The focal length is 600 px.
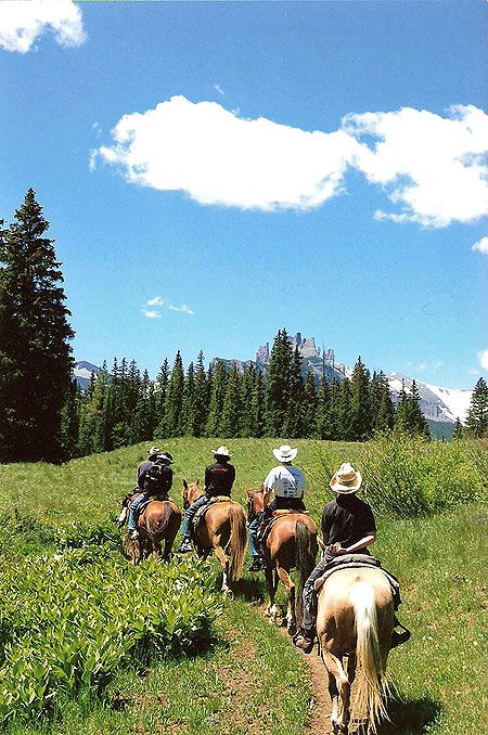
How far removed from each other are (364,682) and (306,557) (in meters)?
4.29

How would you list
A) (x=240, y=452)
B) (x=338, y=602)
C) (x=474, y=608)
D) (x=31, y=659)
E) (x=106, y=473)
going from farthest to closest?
(x=240, y=452) > (x=106, y=473) > (x=474, y=608) > (x=31, y=659) > (x=338, y=602)

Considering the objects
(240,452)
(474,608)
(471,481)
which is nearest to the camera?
(474,608)

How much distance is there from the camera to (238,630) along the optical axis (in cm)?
1132

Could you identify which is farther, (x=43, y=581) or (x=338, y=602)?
(x=43, y=581)

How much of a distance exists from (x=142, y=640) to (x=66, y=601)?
1876 millimetres

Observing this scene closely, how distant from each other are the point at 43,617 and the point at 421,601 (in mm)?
6909

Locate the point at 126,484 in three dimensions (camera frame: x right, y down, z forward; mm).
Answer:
(-6551, 6490, 33594)

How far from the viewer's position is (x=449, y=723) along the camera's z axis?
7121 mm

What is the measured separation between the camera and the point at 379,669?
6.70m

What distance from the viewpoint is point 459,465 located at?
63.8 ft

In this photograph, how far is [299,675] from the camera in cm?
930

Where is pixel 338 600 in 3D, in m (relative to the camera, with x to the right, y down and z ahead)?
(1.09, 2.68, 6.96)

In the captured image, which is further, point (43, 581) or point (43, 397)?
point (43, 397)

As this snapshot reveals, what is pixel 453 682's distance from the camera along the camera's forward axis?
26.8 feet

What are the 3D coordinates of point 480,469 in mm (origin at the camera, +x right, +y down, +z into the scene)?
(7866, 3402, 20031)

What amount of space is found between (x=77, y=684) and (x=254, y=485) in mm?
27027

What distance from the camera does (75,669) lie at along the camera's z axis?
8.06 metres

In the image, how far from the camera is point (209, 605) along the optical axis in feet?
33.9

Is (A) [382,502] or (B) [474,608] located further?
(A) [382,502]

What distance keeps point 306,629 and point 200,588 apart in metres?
2.91

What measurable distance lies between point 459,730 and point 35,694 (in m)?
5.10

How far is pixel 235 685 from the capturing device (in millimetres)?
8906
